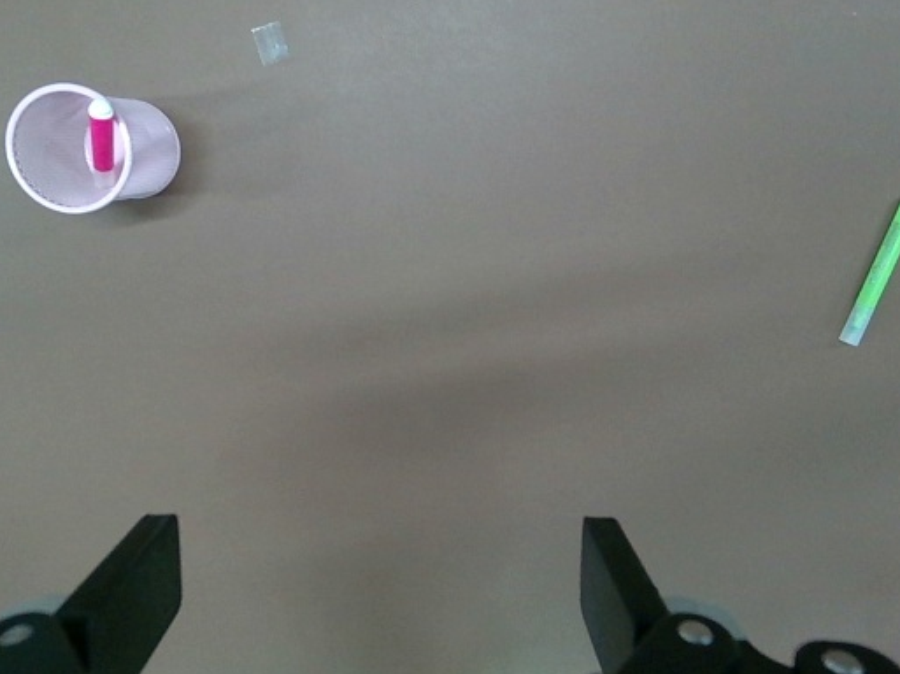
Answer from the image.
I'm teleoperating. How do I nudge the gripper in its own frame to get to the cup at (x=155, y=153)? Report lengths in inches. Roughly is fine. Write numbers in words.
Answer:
left eight inches, then up five inches, then forward fourteen inches
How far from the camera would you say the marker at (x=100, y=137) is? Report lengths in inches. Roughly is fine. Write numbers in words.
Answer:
nineteen inches
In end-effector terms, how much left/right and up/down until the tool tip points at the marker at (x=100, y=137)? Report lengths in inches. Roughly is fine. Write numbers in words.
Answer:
left nine inches, then up five inches
